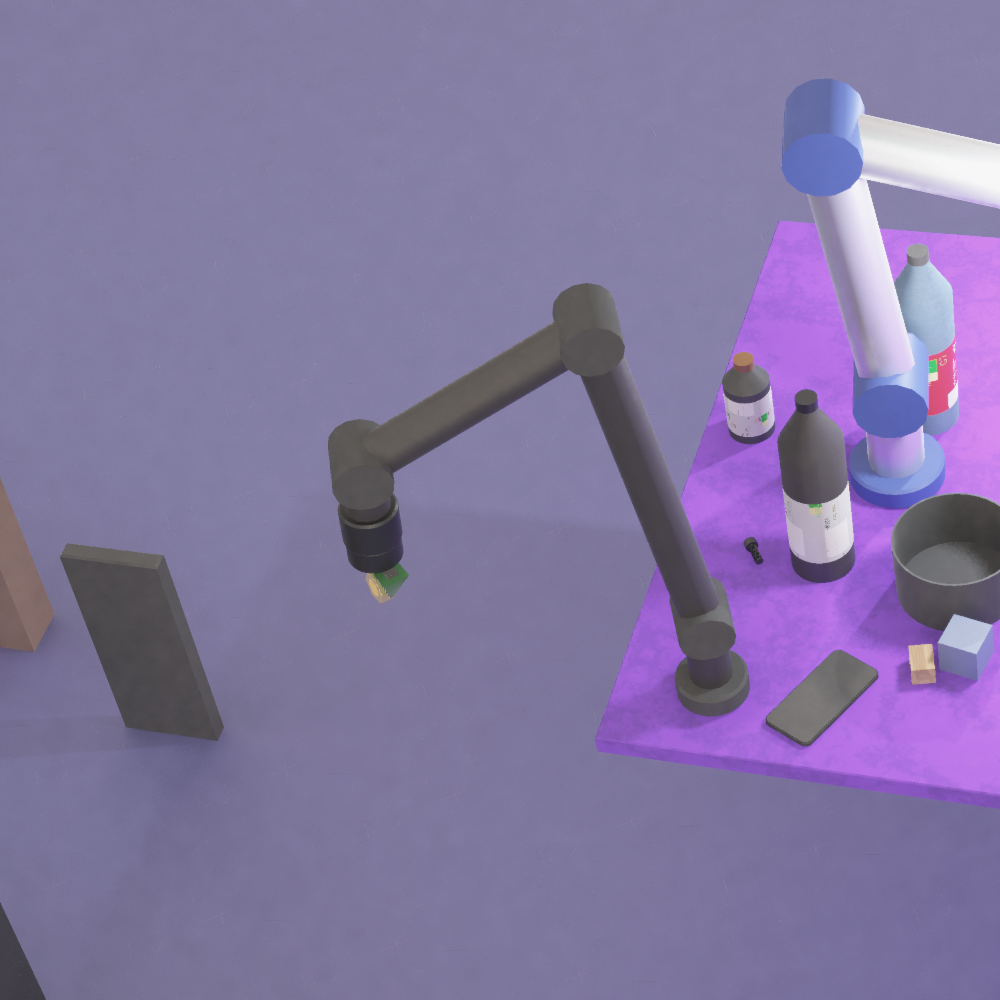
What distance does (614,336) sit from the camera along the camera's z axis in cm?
322.5

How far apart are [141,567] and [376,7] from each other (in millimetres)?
2237

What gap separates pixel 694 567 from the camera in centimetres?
353.5

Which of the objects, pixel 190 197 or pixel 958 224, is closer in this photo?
pixel 958 224

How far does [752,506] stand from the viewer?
3.96m

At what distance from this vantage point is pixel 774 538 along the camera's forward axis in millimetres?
3913

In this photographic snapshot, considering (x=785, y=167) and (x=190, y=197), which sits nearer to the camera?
(x=785, y=167)

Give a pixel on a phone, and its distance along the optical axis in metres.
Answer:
(821, 697), 3.690 metres

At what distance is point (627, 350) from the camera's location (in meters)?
5.58

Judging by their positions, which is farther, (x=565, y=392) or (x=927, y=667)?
(x=565, y=392)

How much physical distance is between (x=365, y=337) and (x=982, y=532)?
2.16m

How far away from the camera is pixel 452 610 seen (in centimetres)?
516.6

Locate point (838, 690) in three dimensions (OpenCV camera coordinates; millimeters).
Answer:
(445, 250, 3694)

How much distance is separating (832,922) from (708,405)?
1246 mm

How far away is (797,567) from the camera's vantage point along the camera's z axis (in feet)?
12.62

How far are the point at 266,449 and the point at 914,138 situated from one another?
227.8 centimetres

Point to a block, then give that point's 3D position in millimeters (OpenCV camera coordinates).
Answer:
(965, 647), at (605, 192, 3651)

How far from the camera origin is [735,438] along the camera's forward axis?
4.06 meters

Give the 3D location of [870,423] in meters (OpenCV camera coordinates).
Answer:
(0.503, -0.104, 3.815)
